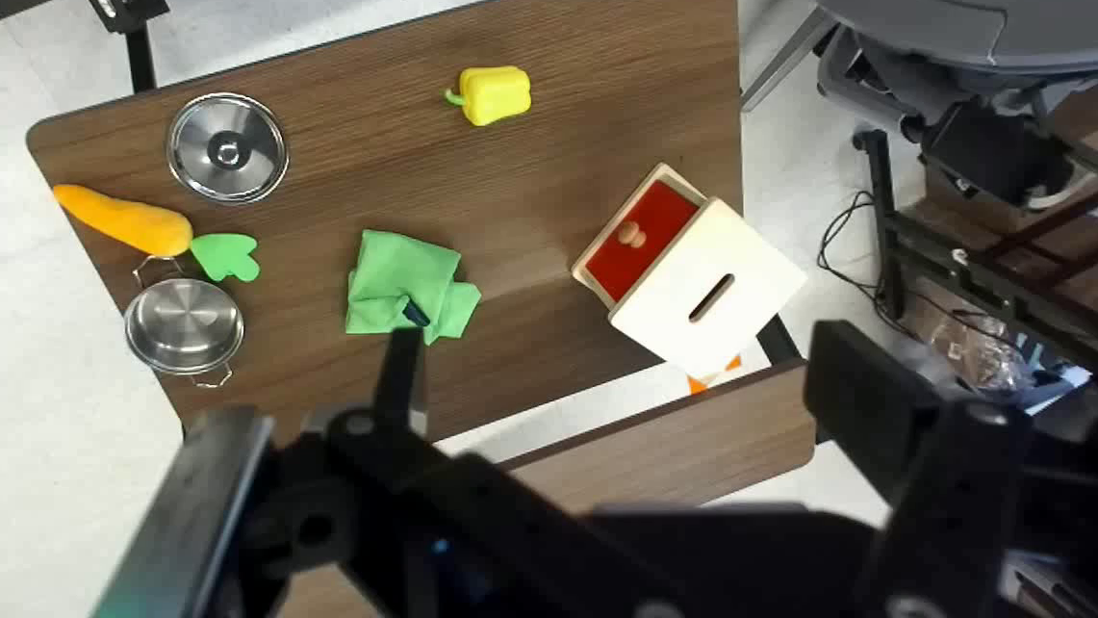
Measure the width of the yellow pepper toy located at 496,95 from the image.
[1] 1.2 cm [2] 4.7 cm [3] 9.2 cm [4] 2.4 cm
Answer: [2] 4.7 cm
Which is closer to where the photo was taken from, the red drawer located at 653,244 or the orange carrot toy located at 125,218?
[1] the orange carrot toy [2] the red drawer
Answer: [1] the orange carrot toy
What would the yellow pepper toy located at 496,95 measure tip to tip?
[1] 72.6 cm [2] 15.7 cm [3] 33.8 cm [4] 7.3 cm
Answer: [4] 7.3 cm
how far away is the green cloth located at 404,280 from the camera in this shot
[1] 64.4 cm [2] 137.9 cm
Answer: [1] 64.4 cm
